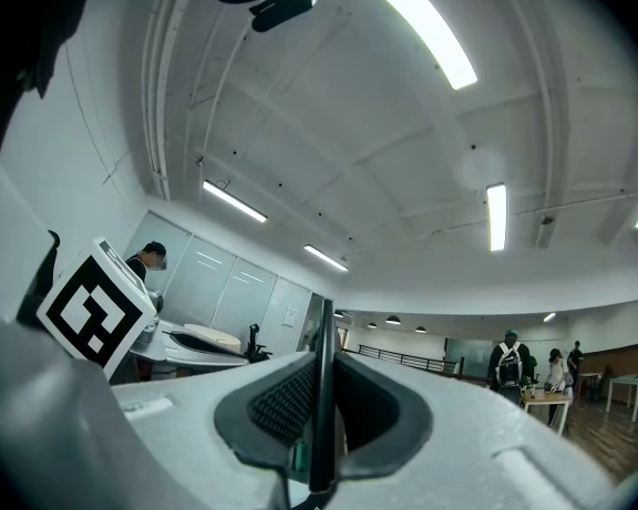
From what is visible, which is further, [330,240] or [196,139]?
[330,240]

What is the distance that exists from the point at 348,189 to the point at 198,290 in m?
3.41

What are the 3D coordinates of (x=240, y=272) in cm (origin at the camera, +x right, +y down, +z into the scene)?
(-170.6, 36.8, 347.8)

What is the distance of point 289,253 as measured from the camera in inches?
169.06

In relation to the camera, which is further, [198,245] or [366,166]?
[198,245]

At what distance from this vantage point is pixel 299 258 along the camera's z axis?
175.78 inches

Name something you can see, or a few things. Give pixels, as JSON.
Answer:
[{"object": "calculator", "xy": [321, 392]}]

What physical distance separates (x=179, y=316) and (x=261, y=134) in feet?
11.43

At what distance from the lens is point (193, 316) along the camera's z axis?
2715 millimetres

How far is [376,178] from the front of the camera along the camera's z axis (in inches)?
97.07

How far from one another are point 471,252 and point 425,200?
1.71 metres

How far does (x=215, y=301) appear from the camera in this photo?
304.6 centimetres

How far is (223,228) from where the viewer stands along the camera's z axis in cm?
338.0

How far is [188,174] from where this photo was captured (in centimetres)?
286.3

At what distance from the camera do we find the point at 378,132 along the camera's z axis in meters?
1.83

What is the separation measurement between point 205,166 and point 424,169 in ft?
12.61

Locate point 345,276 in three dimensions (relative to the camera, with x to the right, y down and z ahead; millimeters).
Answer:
(847, 684, 5352)
